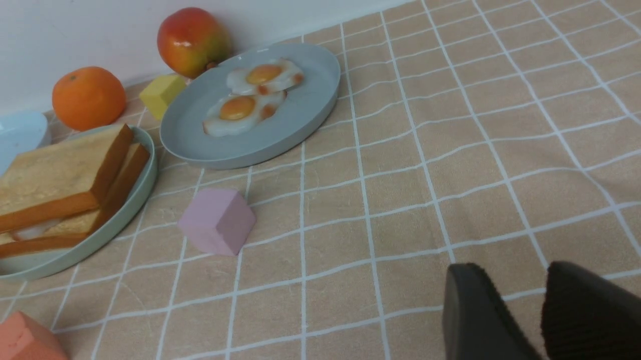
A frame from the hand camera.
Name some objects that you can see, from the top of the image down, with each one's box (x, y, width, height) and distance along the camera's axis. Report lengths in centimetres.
- gray plate: [160, 44, 181, 126]; 43.5 cm
- fried egg: [227, 58, 77, 37]; 46.6 cm
- orange fruit: [52, 66, 75, 66]; 49.5 cm
- yellow cube: [139, 75, 47, 45]; 46.8 cm
- fried egg: [202, 91, 84, 46]; 44.5 cm
- light blue plate: [0, 112, 52, 64]; 57.0 cm
- toast sandwich: [0, 124, 133, 108]; 38.4 cm
- gray plate: [0, 126, 158, 156]; 38.4 cm
- toast sandwich: [0, 144, 150, 114]; 37.8 cm
- purple cube: [178, 188, 78, 68]; 30.9 cm
- red cube: [0, 312, 69, 48]; 28.6 cm

